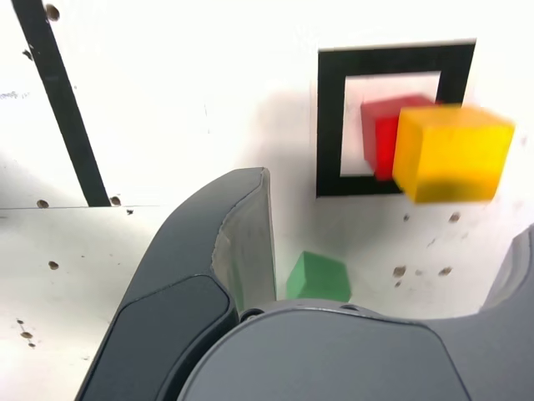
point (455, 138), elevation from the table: 7.9 centimeters
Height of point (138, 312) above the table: 18.2 centimeters
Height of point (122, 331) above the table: 18.6 centimeters
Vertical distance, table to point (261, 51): 0.0 centimeters
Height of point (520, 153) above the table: 0.0 centimeters
